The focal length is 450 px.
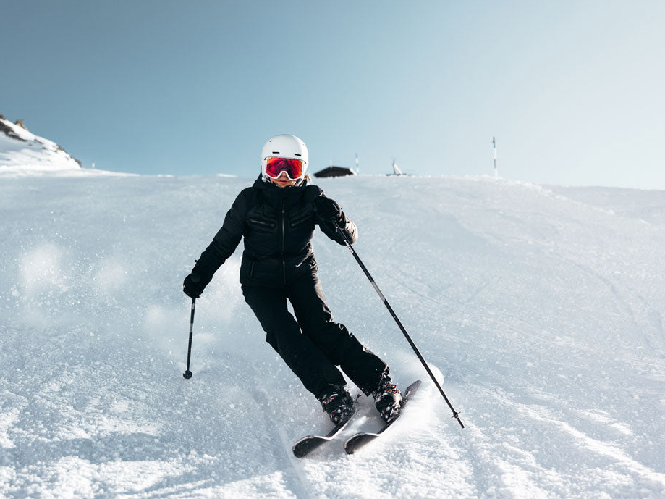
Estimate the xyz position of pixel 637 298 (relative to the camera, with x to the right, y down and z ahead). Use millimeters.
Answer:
(3147, 511, 4992)

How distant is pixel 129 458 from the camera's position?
2.15 m

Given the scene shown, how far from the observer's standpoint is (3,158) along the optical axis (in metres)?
33.8

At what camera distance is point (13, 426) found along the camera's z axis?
225 cm

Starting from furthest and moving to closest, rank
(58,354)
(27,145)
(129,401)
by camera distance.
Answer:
(27,145), (58,354), (129,401)

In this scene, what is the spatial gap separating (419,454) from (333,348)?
2.78ft

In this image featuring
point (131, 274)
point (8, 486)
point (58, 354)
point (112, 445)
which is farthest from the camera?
point (131, 274)

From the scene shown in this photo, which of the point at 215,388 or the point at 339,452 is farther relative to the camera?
the point at 215,388

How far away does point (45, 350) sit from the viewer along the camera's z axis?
330cm

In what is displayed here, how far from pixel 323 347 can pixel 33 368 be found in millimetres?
2049

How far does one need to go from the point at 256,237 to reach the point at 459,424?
1.76 m

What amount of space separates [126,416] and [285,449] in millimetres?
973

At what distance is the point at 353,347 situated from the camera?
9.76 ft

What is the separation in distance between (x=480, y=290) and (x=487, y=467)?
3.16 metres

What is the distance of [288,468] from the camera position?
2.24 metres

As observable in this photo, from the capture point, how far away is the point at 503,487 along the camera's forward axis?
6.95ft

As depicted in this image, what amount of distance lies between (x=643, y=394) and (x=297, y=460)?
92.0 inches

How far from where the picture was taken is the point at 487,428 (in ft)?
8.83

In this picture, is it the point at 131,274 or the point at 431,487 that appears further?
the point at 131,274

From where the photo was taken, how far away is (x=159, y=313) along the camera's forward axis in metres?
4.29

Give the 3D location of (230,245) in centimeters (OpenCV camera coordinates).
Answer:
(-77, -3, 333)

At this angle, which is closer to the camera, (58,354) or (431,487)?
(431,487)

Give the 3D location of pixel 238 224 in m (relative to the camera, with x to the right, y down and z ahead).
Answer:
(-0.69, -0.18, 3.23)
